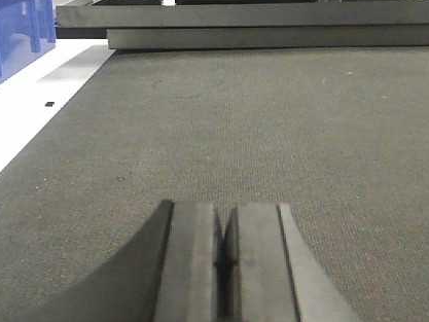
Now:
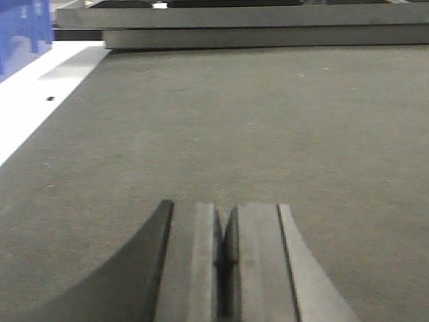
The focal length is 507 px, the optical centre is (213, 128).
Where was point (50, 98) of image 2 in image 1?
[50, 103]
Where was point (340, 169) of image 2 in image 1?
[373, 196]
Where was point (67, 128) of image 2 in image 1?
[63, 140]
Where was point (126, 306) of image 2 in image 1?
on the gripper
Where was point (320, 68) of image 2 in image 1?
[341, 71]
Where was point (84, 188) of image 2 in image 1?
[78, 218]
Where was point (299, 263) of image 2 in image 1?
on the gripper
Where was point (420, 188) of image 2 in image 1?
out of view
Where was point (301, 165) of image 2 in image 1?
[328, 190]
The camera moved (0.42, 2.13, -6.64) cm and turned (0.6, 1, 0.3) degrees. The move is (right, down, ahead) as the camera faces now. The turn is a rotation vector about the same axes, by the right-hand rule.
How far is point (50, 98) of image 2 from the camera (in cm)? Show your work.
Same point in image 1: (50, 103)
Lens distortion: small
Without the rotation = (50, 103) rotated by (-0.6, -1, -0.3) degrees = (40, 109)
Parallax in y = 109 - 98 = 11 px
Pixels from centre = 109 - 128 = -19 px
Depth = (focal length * move down - pixels from centre * move ahead) / parallax = (507 * 2.13 - (-19) * (-6.64)) / 11 = (1079.91 - 126.16) / 11 = 953.75 / 11 = 86.7 cm
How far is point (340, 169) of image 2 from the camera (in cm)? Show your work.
Same point in image 1: (373, 196)
Lens distortion: small
Without the rotation = (373, 196) rotated by (-0.6, -1, -0.3) degrees = (364, 200)
Parallax in y = 200 - 169 = 31 px
Pixels from centre = 200 - 128 = 72 px
Depth = (focal length * move down - pixels from centre * move ahead) / parallax = (507 * 2.13 - 72 * (-6.64)) / 31 = (1079.91 - (-478.08)) / 31 = 1557.99 / 31 = 50.3 cm
